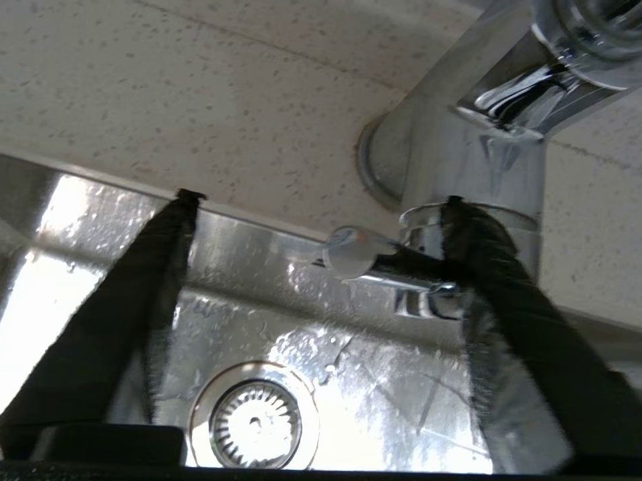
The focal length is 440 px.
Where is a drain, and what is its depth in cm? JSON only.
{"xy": [256, 425], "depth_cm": 36.6}
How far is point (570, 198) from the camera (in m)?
0.211
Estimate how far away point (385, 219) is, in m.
0.196
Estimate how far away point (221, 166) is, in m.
0.185
